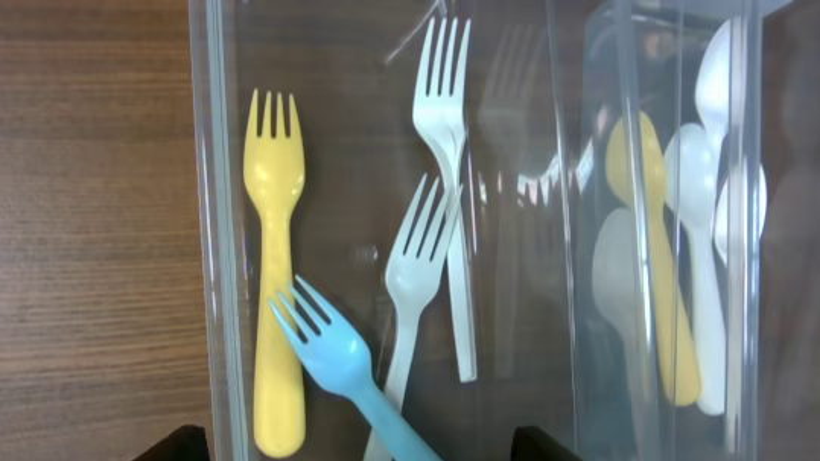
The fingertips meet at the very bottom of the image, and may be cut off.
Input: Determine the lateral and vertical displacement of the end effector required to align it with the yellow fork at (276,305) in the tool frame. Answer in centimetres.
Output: 3.5 left, 2.7 down
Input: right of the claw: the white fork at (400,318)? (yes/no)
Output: Yes.
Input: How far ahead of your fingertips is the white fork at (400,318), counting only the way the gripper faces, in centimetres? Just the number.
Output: 13.3
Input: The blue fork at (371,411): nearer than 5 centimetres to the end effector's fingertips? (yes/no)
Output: No.
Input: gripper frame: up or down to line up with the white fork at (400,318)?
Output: down
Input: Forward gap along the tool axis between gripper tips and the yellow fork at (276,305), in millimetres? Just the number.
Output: 105
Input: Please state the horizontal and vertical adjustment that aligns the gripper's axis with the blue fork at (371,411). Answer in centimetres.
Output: 0.4 right, 7.6 down
